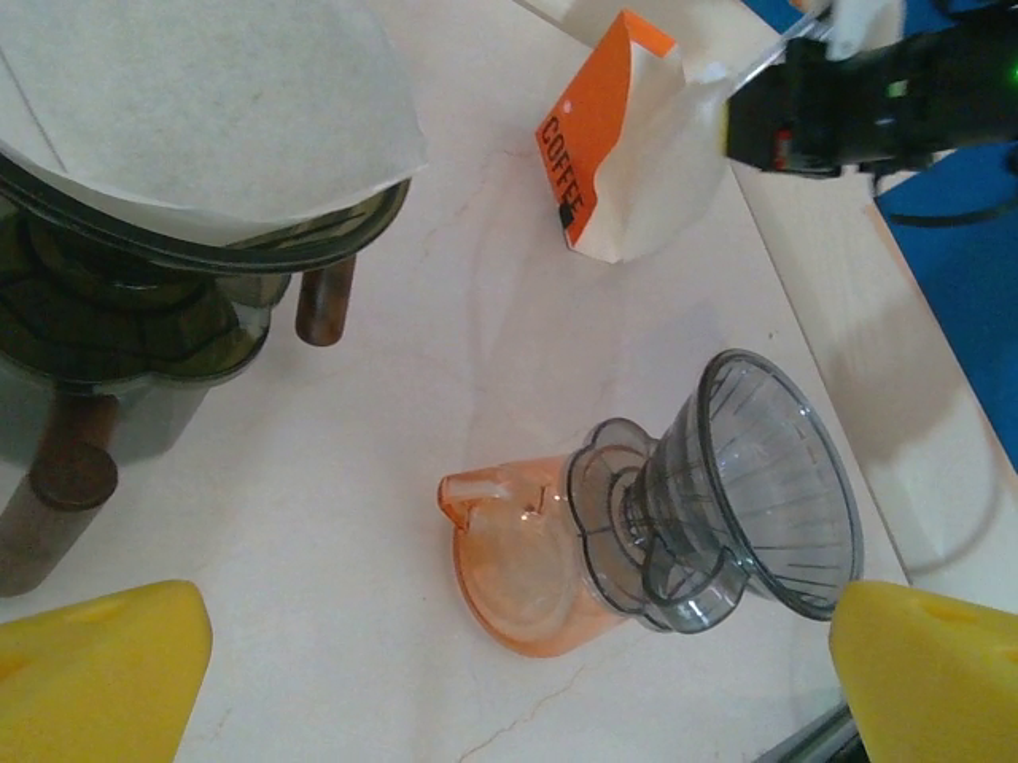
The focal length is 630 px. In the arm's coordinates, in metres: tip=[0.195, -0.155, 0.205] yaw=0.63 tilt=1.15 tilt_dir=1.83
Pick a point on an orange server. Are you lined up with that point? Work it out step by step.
Orange server: pixel (533, 557)
Where the gripper would land, going straight down: (178, 711)
Offset right in the image ~ 0.122 m
Offset up in the image ~ 0.066 m
Image right, in the arm's axes = (cos(yaw), sin(yaw)) = (cos(0.63), sin(0.63)) = (0.808, 0.589)
Image up, in the arm's axes = (-sin(yaw), cos(yaw)) = (-0.589, 0.808)
Move = offset right * image right + offset up * image up = 0.122 * (0.808, 0.589) + 0.066 * (-0.589, 0.808) = (0.060, 0.125) m
New position = tip + move = (0.195, -0.155) + (0.060, 0.125) = (0.255, -0.030) m
Distance to move = sqrt(0.060**2 + 0.125**2) = 0.139 m
Lined up (within 0.02 m)? 0.139 >= 0.02, so no
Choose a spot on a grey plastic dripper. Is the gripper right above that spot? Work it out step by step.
Grey plastic dripper: pixel (764, 485)
Where the gripper would land, going straight down: (178, 711)
Offset right in the image ~ 0.181 m
Offset up in the image ~ 0.087 m
Image right, in the arm's axes = (cos(yaw), sin(yaw)) = (cos(0.63), sin(0.63)) = (0.808, 0.589)
Image up, in the arm's axes = (-sin(yaw), cos(yaw)) = (-0.589, 0.808)
Move = offset right * image right + offset up * image up = 0.181 * (0.808, 0.589) + 0.087 * (-0.589, 0.808) = (0.095, 0.177) m
New position = tip + move = (0.195, -0.155) + (0.095, 0.177) = (0.290, 0.022) m
Distance to move = sqrt(0.095**2 + 0.177**2) = 0.201 m
Lined up (within 0.02 m)? 0.201 >= 0.02, so no
